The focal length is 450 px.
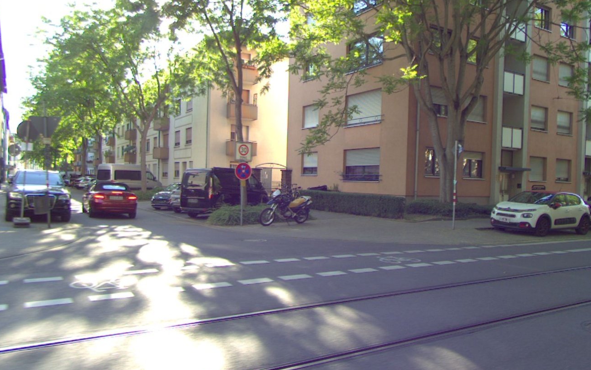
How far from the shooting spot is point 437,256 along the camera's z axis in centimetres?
933

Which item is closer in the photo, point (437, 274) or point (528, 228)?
point (437, 274)

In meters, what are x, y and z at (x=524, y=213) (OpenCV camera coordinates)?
(7.61, 0.90, 15.13)

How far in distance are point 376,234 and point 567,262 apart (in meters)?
5.16

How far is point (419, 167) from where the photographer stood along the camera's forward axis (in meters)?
21.8

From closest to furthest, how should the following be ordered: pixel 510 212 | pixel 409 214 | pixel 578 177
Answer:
pixel 510 212
pixel 409 214
pixel 578 177

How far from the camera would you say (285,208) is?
16212 mm

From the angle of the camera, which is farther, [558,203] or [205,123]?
[205,123]

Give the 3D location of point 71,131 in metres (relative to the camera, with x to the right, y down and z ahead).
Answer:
(-23.03, -5.29, 45.14)

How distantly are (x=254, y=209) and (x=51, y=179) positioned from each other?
703 cm

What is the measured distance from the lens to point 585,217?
16.6 m

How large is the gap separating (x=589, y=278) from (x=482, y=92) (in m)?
18.8

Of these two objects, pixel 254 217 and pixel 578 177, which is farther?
pixel 578 177

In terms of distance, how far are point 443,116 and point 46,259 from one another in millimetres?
19454

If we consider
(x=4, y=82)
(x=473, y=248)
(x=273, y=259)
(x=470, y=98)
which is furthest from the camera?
(x=4, y=82)

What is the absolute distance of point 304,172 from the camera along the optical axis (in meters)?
28.3

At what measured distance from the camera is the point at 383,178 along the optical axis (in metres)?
22.3

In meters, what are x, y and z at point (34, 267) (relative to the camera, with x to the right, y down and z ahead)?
(-4.30, 1.30, 7.22)

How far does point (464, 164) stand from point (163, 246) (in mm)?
19026

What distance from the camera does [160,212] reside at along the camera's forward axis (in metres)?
20.8

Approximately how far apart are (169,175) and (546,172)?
31.3 metres

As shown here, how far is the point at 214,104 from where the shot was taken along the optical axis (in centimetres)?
3463

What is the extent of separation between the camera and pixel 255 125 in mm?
36570
